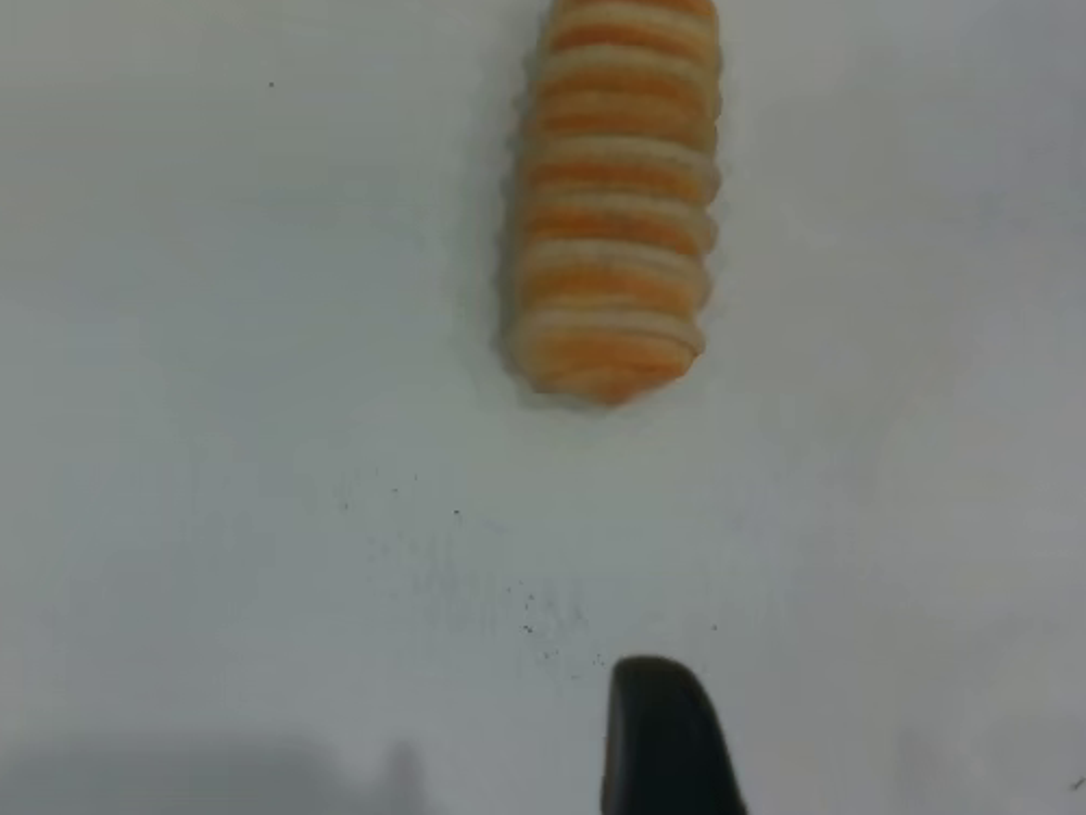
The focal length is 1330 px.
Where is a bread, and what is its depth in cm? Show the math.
Pixel: (615, 181)
Edge pixels: (514, 174), (717, 193)
Size in the image = sqrt((717 - 514)**2 + (193 - 174)**2) = 204 px
Physical size ~ 6.4 cm
Depth = focal length * physical size / size in the image = 1330 * 6.4 / 204 = 41.7 cm
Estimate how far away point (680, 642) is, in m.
0.41
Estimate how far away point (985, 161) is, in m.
0.47
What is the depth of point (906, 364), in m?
0.44
